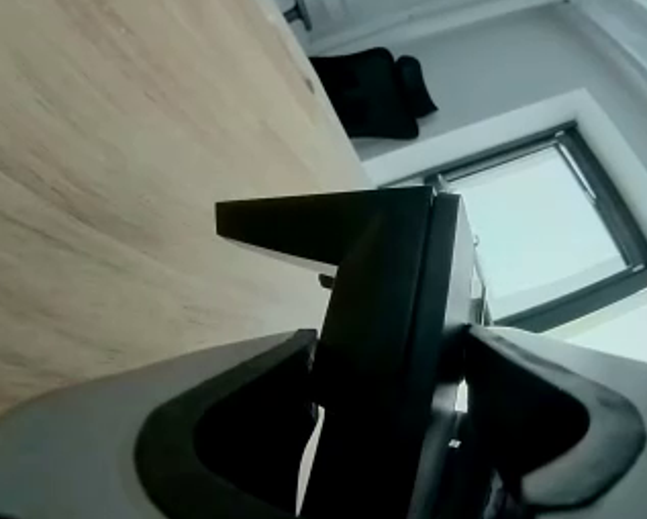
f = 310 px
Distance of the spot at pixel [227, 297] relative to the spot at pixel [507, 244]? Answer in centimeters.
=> 148.0 cm
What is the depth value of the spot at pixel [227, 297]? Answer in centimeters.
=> 14.8 cm
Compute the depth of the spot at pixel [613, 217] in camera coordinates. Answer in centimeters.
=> 104.7 cm
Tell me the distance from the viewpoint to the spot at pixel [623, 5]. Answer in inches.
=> 26.4 in
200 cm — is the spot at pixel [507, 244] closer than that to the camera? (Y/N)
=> Y
